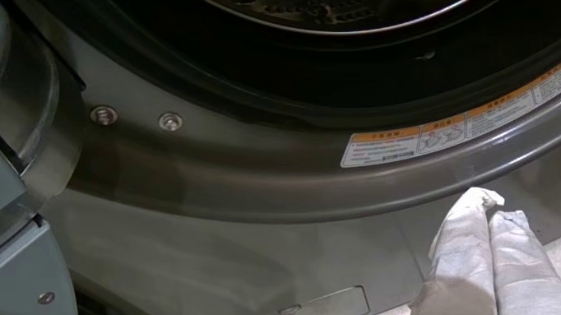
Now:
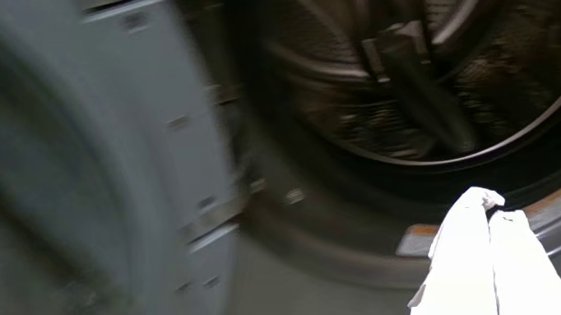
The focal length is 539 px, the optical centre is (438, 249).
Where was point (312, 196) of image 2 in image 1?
[198, 119]
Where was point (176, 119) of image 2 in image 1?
out of view
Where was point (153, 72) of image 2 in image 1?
out of view
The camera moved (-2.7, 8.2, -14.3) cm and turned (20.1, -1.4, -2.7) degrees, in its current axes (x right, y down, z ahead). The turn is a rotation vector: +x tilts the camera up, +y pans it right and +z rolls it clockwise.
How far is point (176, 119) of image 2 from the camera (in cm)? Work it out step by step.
In image 1: out of view, so can't triangulate
Depth ≈ 31.6 cm
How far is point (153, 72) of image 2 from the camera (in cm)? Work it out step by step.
In image 1: out of view, so can't triangulate
Depth ≈ 29.5 cm
